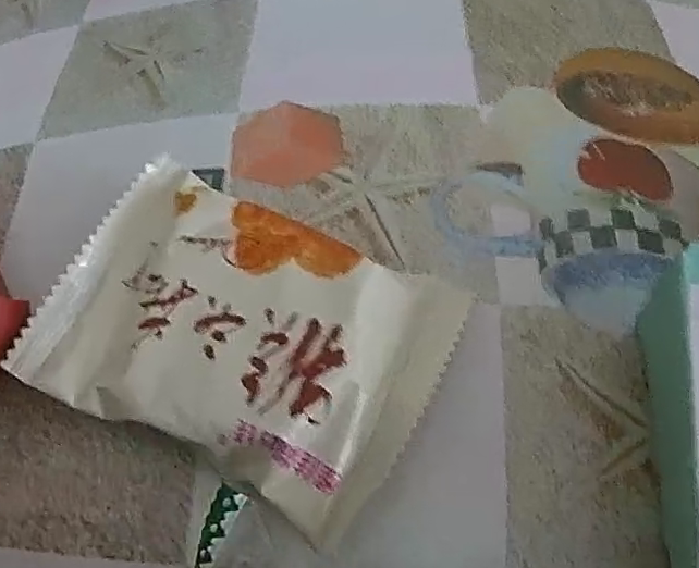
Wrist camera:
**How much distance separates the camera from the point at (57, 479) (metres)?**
around 0.14 metres

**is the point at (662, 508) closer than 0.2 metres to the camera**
yes

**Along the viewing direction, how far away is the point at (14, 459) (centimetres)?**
around 14 centimetres

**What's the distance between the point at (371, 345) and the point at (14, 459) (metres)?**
around 0.09 metres

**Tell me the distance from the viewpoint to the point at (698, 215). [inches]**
around 6 inches

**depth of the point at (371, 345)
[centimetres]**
around 13 centimetres

